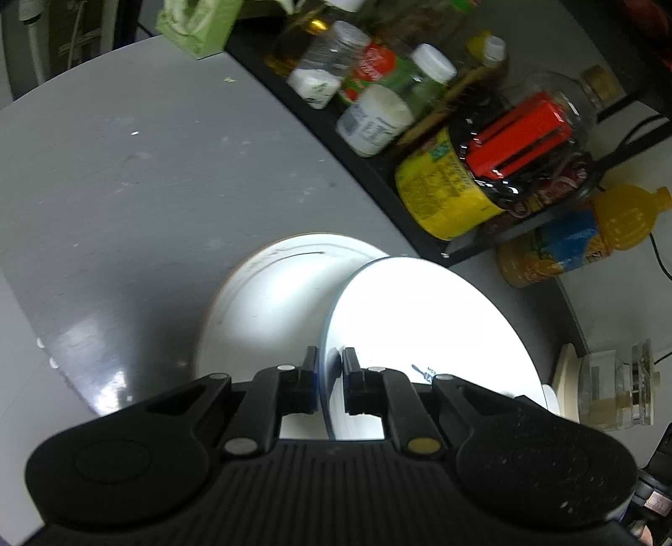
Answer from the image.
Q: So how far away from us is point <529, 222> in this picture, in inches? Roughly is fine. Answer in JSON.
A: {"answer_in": 8}
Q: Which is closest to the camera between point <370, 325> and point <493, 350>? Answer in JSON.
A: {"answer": "point <370, 325>"}
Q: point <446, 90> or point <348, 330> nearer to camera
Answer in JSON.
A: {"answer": "point <348, 330>"}
